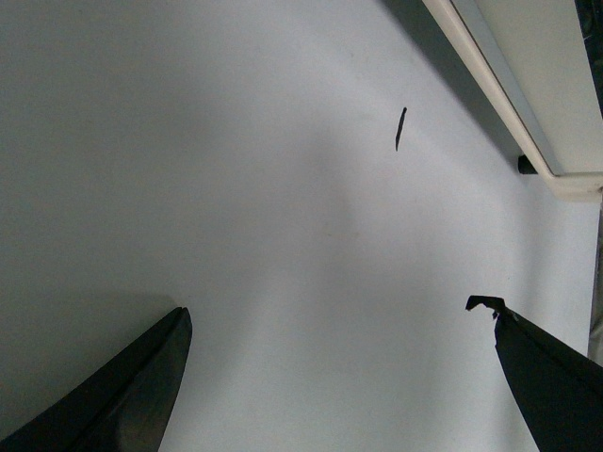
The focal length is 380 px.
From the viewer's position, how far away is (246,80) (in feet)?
0.37

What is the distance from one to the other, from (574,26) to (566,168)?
0.14 metres

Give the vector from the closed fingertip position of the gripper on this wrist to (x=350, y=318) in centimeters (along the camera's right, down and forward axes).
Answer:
(1.1, 1.4, 4.9)

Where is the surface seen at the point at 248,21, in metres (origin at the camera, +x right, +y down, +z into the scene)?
(-0.016, -0.063, 0.111)

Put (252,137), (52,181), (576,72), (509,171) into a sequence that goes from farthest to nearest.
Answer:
(509,171), (576,72), (252,137), (52,181)

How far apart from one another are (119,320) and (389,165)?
4.89 inches

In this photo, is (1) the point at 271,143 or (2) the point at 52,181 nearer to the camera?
(2) the point at 52,181

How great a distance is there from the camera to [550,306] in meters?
0.39

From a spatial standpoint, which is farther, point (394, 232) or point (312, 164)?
point (394, 232)

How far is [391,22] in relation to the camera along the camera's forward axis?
16.4cm

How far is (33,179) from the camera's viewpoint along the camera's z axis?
77 millimetres

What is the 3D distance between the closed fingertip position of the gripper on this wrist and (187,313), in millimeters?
38

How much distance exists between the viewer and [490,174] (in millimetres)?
257

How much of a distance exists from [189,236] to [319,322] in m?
0.06

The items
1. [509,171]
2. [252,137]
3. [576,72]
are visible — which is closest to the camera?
[252,137]

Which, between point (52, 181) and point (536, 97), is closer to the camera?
point (52, 181)

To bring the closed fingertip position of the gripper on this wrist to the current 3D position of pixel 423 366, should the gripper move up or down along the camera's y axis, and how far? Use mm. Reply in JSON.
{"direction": "down", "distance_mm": 49}

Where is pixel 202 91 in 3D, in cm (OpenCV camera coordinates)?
(-2.7, -3.8, 10.2)

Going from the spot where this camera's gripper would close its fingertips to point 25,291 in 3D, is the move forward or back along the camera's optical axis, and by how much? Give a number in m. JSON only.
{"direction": "back", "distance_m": 0.025}

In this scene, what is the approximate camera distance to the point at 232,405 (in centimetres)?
11.2

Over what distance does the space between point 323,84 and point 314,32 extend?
0.058 feet

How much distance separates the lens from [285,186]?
12.4cm

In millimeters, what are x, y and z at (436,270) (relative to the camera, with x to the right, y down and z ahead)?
(73, 21, 203)

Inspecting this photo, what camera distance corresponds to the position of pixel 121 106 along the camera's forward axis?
8.8cm

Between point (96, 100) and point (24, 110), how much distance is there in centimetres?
1.4

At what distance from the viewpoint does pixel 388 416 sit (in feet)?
0.57
